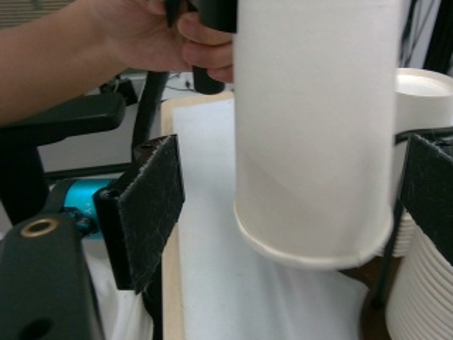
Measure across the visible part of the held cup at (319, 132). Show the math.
Actual size ≈ 5.4 cm
Opposite edges: (235, 129), (392, 136)
Size in the image = √((392 − 235)² + (136 − 129)²) = 157 px
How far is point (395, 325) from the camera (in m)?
0.188
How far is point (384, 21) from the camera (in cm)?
8.4
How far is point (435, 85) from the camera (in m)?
0.199
